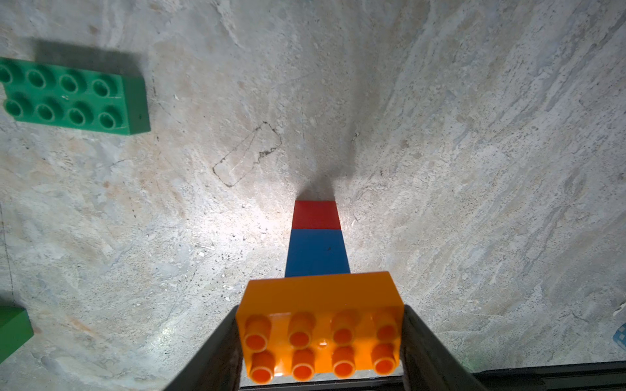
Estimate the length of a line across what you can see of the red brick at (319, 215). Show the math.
Real size ≈ 3.2 cm
Endpoints: (293, 215), (338, 215)
Apparent size = 338 − 293 = 45 px
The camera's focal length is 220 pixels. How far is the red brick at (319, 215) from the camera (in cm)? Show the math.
Depth = focal length × real size ÷ apparent size = 220 × 3.2 ÷ 45 = 15.6 cm
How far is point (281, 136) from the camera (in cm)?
15.7
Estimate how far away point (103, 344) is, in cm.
21.6
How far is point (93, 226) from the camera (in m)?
0.17
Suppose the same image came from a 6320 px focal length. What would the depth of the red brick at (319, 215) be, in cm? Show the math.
Depth = focal length × real size ÷ apparent size = 6320 × 3.2 ÷ 45 = 449.4 cm
